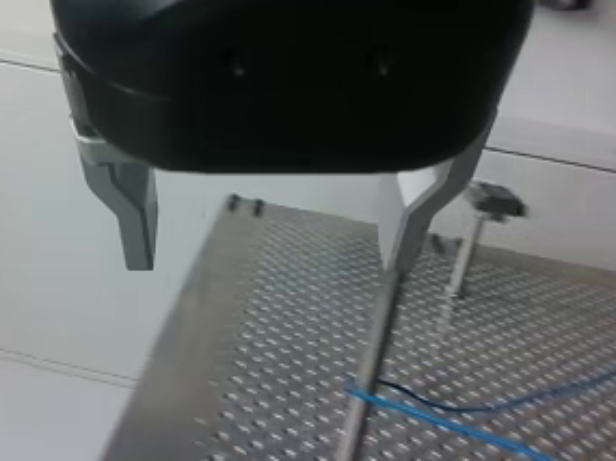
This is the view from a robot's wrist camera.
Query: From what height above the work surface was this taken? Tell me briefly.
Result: The camera is 10.8 inches above the work surface.
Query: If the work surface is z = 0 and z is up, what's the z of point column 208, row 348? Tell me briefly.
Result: Point column 208, row 348 is 0.0 inches above the work surface.
